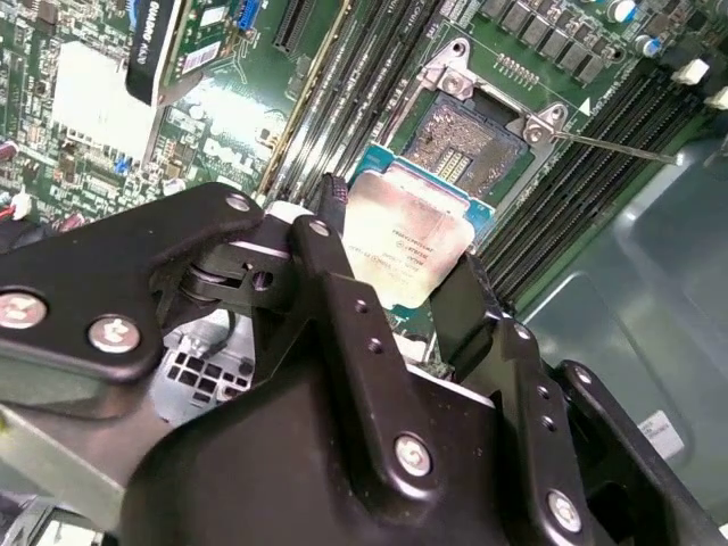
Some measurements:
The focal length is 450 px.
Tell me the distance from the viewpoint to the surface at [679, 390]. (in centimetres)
approx. 16.9 centimetres
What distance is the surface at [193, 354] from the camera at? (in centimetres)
approx. 31.9 centimetres
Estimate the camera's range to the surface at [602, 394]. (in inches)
approx. 4.4 inches
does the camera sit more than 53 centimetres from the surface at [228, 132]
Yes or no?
no
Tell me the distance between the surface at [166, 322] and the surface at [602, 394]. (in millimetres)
approx. 106 millimetres
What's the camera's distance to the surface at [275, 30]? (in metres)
approx. 0.196 metres
